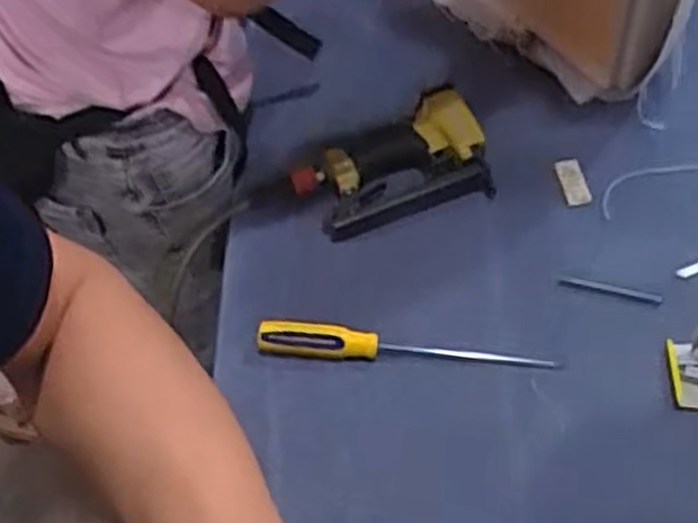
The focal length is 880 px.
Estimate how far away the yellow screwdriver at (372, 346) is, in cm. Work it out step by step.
Edges: (255, 340), (555, 362)
True span across the line of sight ≈ 28.0 cm
Span in the image = sqrt((555 - 255)^2 + (362 - 340)^2) = 301 px
Depth = focal length * true span / span in the image = 880 * 28.0 / 301 = 81.9 cm
